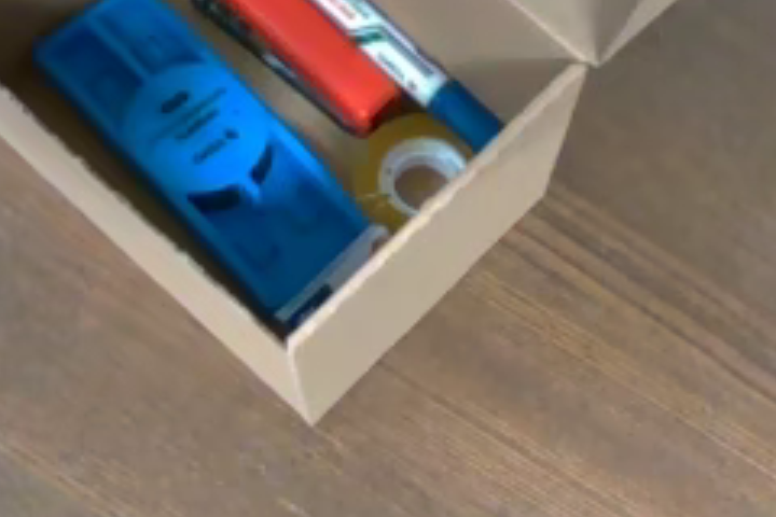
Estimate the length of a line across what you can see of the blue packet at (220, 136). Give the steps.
Physical span: about 5.2 cm
Edges: (158, 193), (259, 102)
Span in pixels = sqrt((259 - 158)^2 + (193 - 102)^2) = 136 px
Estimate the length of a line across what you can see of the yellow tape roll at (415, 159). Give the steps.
Physical span: about 4.5 cm
Edges: (360, 203), (445, 128)
Span in pixels = sqrt((445 - 360)^2 + (203 - 128)^2) = 113 px
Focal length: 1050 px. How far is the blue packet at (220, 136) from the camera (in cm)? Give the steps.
Depth = focal length * physical span / span in pixels = 1050 * 5.2 / 136 = 40.1 cm
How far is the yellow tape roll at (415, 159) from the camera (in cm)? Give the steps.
Depth = focal length * physical span / span in pixels = 1050 * 4.5 / 113 = 41.8 cm
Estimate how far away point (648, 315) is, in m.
0.422
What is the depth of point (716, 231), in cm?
43.5
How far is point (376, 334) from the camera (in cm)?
36.9
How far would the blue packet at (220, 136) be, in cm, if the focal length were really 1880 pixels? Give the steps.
Depth = focal length * physical span / span in pixels = 1880 * 5.2 / 136 = 71.9 cm
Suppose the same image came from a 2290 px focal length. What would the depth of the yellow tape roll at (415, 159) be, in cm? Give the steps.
Depth = focal length * physical span / span in pixels = 2290 * 4.5 / 113 = 91.2 cm
